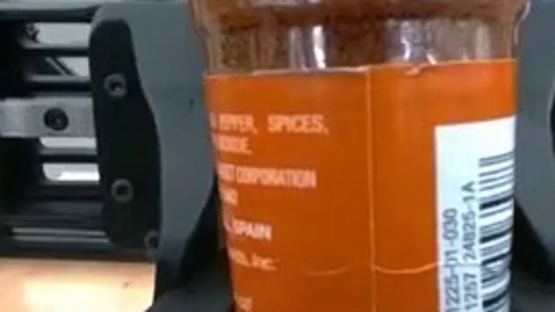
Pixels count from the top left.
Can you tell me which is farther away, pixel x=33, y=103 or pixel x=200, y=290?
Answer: pixel x=33, y=103
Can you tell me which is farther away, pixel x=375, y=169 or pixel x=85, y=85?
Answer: pixel x=85, y=85
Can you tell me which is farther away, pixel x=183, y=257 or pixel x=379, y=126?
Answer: pixel x=183, y=257
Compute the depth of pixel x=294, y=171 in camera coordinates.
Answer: approx. 71mm
